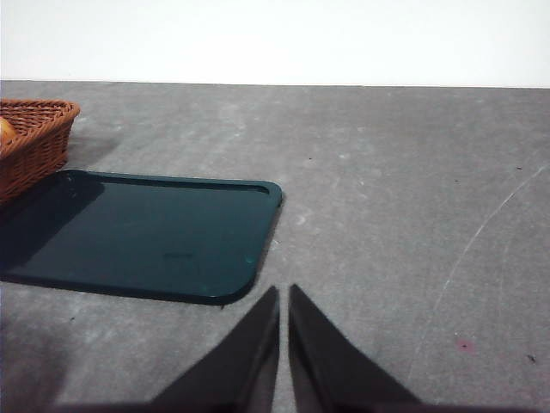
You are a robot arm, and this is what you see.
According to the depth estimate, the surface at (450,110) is 0.56 meters from the camera.
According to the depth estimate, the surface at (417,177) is 0.41 meters from the camera.
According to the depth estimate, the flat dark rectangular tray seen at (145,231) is 0.34 meters from the camera.
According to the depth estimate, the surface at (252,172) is 0.43 meters from the camera.
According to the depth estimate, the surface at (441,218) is 0.35 meters from the camera.
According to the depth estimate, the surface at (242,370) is 0.08 meters from the camera.
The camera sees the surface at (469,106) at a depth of 0.57 meters.
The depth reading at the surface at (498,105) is 0.56 meters.
